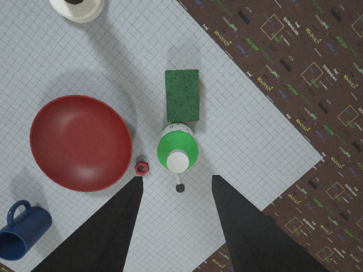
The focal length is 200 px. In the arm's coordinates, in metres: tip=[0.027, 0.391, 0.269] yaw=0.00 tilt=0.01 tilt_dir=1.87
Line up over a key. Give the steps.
Key: pixel (179, 185)
Going straight down, the gripper lands at: (177, 121)
Offset right in the picture ≈ 0.003 m
Offset up in the picture ≈ -0.138 m
Picture right, in the arm's axes = (cos(yaw), sin(yaw)) = (cos(0.00), sin(0.00)) = (1.000, 0.000)
Picture up, in the arm's axes = (-sin(yaw), cos(yaw)) = (0.000, 1.000)
Move = offset right × picture right + offset up × picture up = 0.003 × (1.000, 0.000) + (-0.138) × (0.000, 1.000) = (0.003, -0.138) m
Goal = tip + move = (0.027, 0.391) + (0.003, -0.138) = (0.030, 0.253) m
Length of the move = √(0.003² + (-0.138)²) = 0.138 m
Lined up before moving (within 0.02 m)? 0.138 ≥ 0.02, so no
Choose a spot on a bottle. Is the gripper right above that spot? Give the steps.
Bottle: pixel (178, 147)
Going straight down, the gripper lands at: (177, 121)
Offset right in the picture ≈ 0.001 m
Offset up in the picture ≈ -0.018 m
Picture right, in the arm's axes = (cos(yaw), sin(yaw)) = (cos(0.00), sin(0.00)) = (1.000, 0.000)
Picture up, in the arm's axes = (-sin(yaw), cos(yaw)) = (0.000, 1.000)
Move = offset right × picture right + offset up × picture up = 0.001 × (1.000, 0.000) + (-0.018) × (0.000, 1.000) = (0.001, -0.018) m
Goal = tip + move = (0.027, 0.391) + (0.001, -0.018) = (0.028, 0.373) m
Length of the move = √(0.001² + (-0.018)²) = 0.018 m
Lined up (within 0.02 m)? 0.018 < 0.02, so yes
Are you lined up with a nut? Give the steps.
Nut: pixel (139, 170)
Going straight down, the gripper lands at: (177, 121)
Offset right in the picture ≈ -0.081 m
Offset up in the picture ≈ -0.102 m
Picture right, in the arm's axes = (cos(yaw), sin(yaw)) = (cos(0.00), sin(0.00)) = (1.000, 0.000)
Picture up, in the arm's axes = (-sin(yaw), cos(yaw)) = (0.000, 1.000)
Move = offset right × picture right + offset up × picture up = -0.081 × (1.000, 0.000) + (-0.102) × (0.000, 1.000) = (-0.081, -0.102) m
Goal = tip + move = (0.027, 0.391) + (-0.081, -0.102) = (-0.054, 0.289) m
Length of the move = √((-0.081)² + (-0.102)²) = 0.130 m
Lined up (within 0.02 m)? 0.130 ≥ 0.02, so no
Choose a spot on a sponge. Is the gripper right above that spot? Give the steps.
Sponge: pixel (182, 95)
Going straight down, the gripper lands at: (177, 121)
Offset right in the picture ≈ 0.010 m
Offset up in the picture ≈ 0.052 m
Picture right, in the arm's axes = (cos(yaw), sin(yaw)) = (cos(0.00), sin(0.00)) = (1.000, 0.000)
Picture up, in the arm's axes = (-sin(yaw), cos(yaw)) = (0.000, 1.000)
Move = offset right × picture right + offset up × picture up = 0.010 × (1.000, 0.000) + 0.052 × (0.000, 1.000) = (0.010, 0.052) m
Goal = tip + move = (0.027, 0.391) + (0.010, 0.052) = (0.037, 0.443) m
Length of the move = √(0.010² + 0.052²) = 0.053 m
Lined up (within 0.02 m)? 0.053 ≥ 0.02, so no
